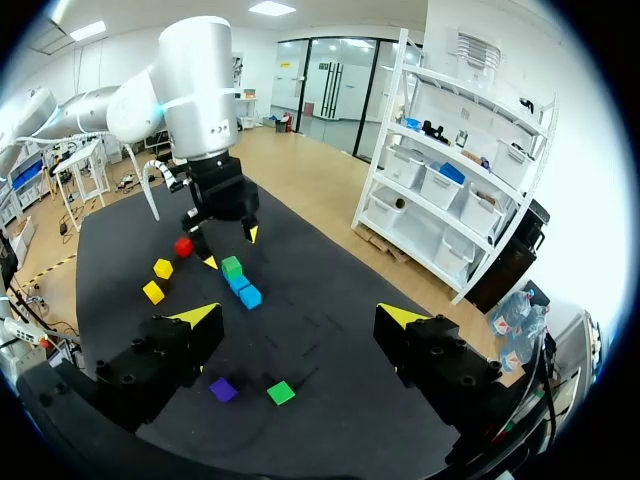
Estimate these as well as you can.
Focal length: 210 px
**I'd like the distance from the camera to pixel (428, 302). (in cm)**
~131 centimetres

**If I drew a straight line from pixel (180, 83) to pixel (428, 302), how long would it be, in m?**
~1.69 metres

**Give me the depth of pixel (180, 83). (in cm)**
~16 centimetres

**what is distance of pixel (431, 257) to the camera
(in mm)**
~1454 millimetres

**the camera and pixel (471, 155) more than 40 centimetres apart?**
yes

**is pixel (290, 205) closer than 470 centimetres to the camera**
yes

